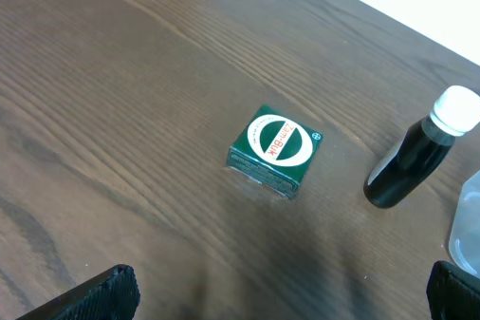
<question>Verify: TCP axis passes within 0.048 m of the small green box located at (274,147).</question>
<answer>yes</answer>
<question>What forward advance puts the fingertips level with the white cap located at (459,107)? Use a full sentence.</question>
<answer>Along the tool axis, the white cap located at (459,107) sits beyond the tool tip by 0.130 m.</answer>
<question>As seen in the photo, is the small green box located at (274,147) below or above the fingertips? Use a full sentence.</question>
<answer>In the photo, the small green box located at (274,147) is above the fingertips.</answer>
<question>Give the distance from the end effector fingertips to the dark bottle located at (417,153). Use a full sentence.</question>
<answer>The distance from the fingertips to the dark bottle located at (417,153) is 0.178 m.</answer>
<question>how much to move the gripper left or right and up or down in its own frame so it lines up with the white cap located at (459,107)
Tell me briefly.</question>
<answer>Go 0.122 m right and 0.021 m up.</answer>
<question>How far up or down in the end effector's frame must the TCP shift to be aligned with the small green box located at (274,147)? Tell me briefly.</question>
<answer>It's 0.021 m down.</answer>
